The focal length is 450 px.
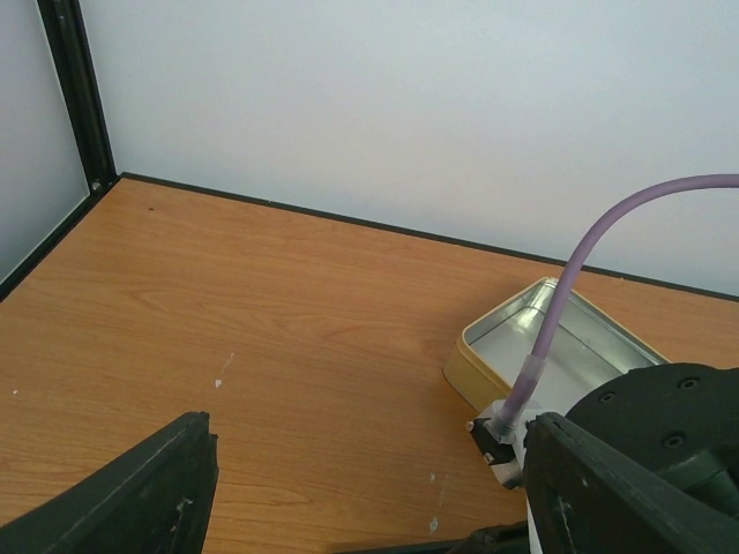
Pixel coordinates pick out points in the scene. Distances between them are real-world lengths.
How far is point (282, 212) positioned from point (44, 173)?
0.29 meters

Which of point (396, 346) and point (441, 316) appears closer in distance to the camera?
point (396, 346)

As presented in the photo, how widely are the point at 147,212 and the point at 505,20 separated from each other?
0.47 m

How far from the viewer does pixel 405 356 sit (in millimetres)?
476

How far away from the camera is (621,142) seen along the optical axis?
55.8 centimetres

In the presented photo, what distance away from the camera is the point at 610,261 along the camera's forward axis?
0.68 m

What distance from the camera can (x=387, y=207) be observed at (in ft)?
2.14

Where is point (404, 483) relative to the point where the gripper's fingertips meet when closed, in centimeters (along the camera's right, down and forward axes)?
(3.1, 13.6, 28.1)

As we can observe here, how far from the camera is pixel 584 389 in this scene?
0.49m

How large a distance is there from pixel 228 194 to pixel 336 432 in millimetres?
389

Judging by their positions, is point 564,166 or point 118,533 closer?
point 118,533

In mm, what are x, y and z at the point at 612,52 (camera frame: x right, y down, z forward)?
(271, -248, 491)

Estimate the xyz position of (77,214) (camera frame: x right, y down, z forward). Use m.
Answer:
(-0.387, -0.086, 0.602)

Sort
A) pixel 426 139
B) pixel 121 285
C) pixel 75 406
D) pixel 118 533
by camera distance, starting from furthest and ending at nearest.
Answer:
1. pixel 426 139
2. pixel 121 285
3. pixel 75 406
4. pixel 118 533

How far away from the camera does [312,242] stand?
584 millimetres

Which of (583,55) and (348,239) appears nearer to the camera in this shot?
(583,55)

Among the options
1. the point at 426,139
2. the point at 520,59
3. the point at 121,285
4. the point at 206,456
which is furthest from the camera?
the point at 426,139

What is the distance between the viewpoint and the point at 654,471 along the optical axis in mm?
119

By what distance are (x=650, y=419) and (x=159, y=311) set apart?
43.7 cm

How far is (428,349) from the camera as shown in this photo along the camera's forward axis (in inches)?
19.25

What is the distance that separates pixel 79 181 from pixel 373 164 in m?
0.41

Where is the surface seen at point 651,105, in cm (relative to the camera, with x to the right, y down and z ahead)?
(33.6, -20.3, 52.5)

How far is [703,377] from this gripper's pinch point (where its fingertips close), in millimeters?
112

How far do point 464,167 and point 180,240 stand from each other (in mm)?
372

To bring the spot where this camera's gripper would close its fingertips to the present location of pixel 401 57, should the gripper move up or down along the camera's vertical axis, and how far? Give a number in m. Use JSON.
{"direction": "up", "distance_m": 0.287}

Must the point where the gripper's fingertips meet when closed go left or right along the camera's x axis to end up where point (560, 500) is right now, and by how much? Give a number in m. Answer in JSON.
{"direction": "right", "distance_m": 0.033}

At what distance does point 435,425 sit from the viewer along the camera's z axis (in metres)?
0.42
